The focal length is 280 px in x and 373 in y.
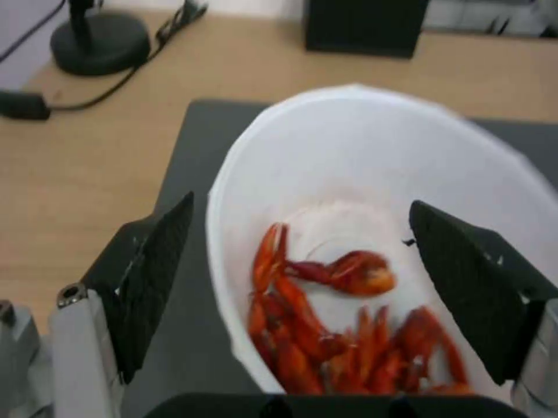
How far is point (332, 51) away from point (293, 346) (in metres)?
0.428

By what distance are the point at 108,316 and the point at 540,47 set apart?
827 mm

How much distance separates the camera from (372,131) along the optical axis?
10.01 inches

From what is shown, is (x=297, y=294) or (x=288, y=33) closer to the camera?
(x=297, y=294)

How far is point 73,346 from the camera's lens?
0.065 m

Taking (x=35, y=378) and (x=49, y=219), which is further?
(x=49, y=219)

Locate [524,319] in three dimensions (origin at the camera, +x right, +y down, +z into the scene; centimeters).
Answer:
(6.4, 2.2, 7.3)

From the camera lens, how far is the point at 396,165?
10.19 inches

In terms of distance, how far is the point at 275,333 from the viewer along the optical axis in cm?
20.8

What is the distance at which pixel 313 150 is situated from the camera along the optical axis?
0.253 metres

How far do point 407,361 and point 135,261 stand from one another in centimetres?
19.8

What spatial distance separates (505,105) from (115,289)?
0.572m

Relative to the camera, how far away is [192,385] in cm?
21.1

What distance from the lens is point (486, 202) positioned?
22.0 cm

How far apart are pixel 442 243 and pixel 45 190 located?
14.77 inches

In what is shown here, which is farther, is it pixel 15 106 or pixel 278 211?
pixel 15 106

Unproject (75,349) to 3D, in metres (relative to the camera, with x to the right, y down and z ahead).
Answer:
(-0.047, 0.024, 0.064)

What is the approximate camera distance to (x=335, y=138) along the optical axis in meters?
0.256

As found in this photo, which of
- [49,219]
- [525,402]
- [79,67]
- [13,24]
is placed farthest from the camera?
[13,24]

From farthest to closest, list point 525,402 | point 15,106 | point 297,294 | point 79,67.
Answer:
point 79,67
point 15,106
point 297,294
point 525,402

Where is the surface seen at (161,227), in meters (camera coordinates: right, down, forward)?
(-0.041, 0.005, 0.101)

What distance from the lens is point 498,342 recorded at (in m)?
0.081

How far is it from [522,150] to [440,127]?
9.79 inches
